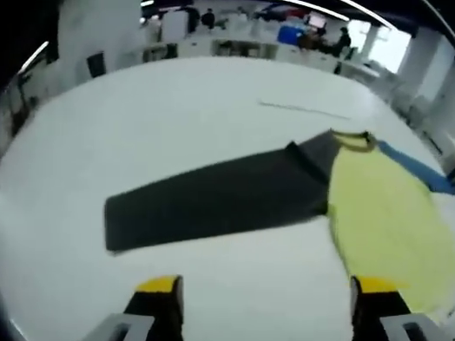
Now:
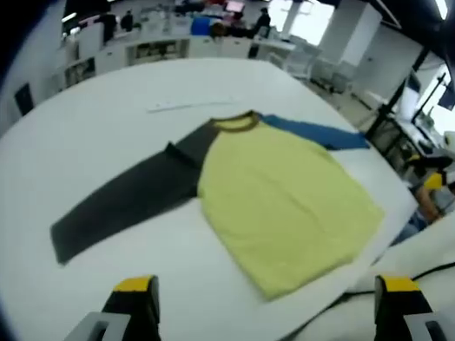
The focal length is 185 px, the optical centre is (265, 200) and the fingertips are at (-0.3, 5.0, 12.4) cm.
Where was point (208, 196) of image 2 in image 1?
[339, 216]
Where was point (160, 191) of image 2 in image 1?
[281, 196]
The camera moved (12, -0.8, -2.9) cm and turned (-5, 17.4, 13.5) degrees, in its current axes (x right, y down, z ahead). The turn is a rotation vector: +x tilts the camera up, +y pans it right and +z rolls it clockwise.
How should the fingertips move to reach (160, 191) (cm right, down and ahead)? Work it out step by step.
In image 1: (281, 196)
Lens distortion: too large to triangulate
Depth: about 27.6 cm
Right of the camera: about -17.9 cm
Down from the camera: about -1.6 cm
From the fingertips = (right, down, depth) - fingertips = (-17.9, -1.6, 27.6) - (-0.3, 5.0, 12.4) = (-17.6, -6.6, 15.2) cm
Between the fingers? no
